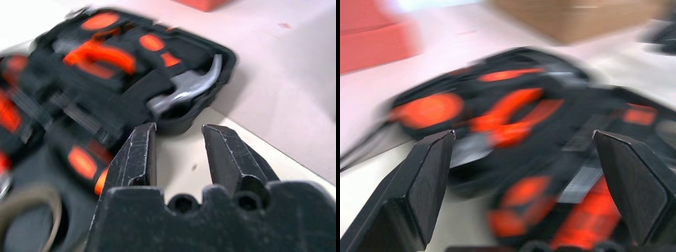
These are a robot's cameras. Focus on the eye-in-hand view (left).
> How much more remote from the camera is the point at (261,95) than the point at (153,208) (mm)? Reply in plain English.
Depth difference is 194 mm.
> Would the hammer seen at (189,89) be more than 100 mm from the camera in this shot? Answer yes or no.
Yes
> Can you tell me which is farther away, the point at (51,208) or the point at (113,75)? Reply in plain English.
The point at (113,75) lies farther out.
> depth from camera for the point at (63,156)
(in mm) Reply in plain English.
I'd say 174 mm.
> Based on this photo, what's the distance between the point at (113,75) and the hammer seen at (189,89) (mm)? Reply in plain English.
Approximately 82 mm.
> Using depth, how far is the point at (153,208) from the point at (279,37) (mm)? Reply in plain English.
It's about 382 mm.
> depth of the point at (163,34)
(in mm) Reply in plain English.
I'd estimate 256 mm.
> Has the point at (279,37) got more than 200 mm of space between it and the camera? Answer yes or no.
Yes
